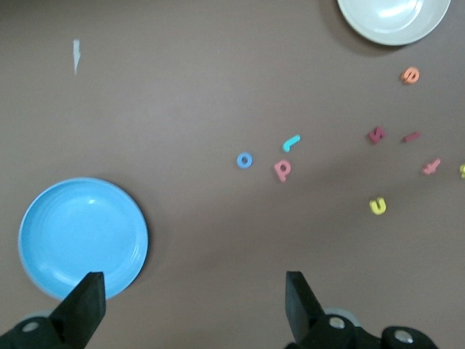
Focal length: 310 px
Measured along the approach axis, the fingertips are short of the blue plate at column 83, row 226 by 32.4 centimetres.
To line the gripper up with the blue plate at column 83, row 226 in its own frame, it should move 20.3 centimetres to the left and 7.0 centimetres down.
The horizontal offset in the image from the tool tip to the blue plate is 20.3 centimetres to the left.
